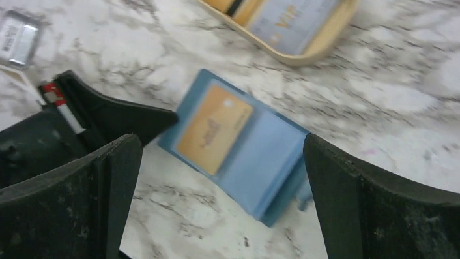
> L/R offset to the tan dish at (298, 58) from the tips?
right 6.8 cm
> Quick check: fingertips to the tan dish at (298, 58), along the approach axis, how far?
11.8 cm
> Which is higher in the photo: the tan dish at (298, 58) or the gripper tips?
the tan dish at (298, 58)
